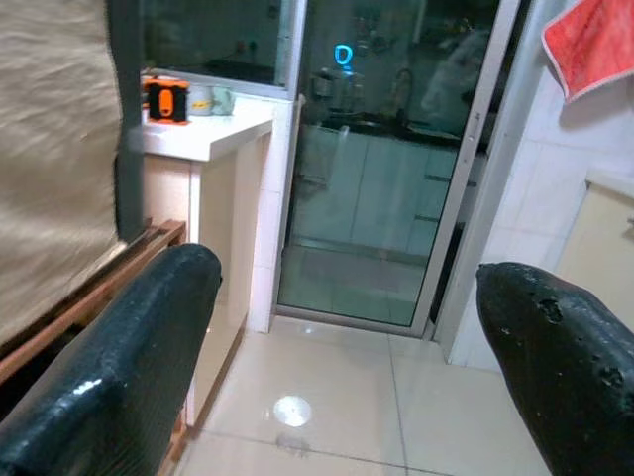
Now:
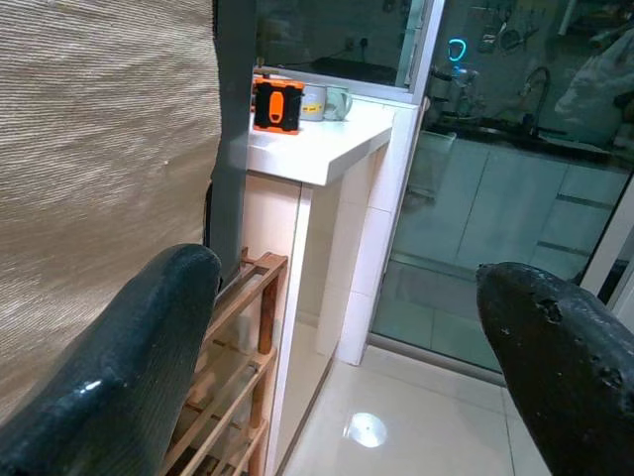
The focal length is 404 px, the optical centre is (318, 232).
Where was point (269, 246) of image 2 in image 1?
[169, 213]
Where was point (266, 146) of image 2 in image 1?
[159, 133]
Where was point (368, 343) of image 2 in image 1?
[275, 313]
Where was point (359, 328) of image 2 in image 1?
[264, 299]
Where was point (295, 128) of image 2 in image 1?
[184, 119]
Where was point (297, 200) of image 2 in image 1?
[189, 175]
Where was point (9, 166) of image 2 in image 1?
out of view
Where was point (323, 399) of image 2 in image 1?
[237, 363]
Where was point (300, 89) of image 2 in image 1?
[185, 88]
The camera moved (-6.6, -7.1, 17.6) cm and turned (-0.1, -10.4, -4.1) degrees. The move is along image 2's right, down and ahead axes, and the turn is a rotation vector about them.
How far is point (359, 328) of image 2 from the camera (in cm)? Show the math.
Match in image 1: (264, 299)
Lens distortion: small
With the camera's turn undone = (264, 299) rotated by (0.1, 10.4, 4.1) degrees = (333, 296)
Disparity in y = 296 - 328 = -32 px
Pixels from centre = 296 - 232 = 64 px
Depth = (focal length * move down - pixels from centre * move ahead) / disparity = (404 * (-7.1) - 64 * 17.6) / (-32) = (-2868.4 - 1126.4) / (-32) = -3994.8 / (-32) = 124.8 cm
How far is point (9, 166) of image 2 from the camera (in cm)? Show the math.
Match in image 1: out of view, so can't triangulate
Depth ≈ 20.0 cm
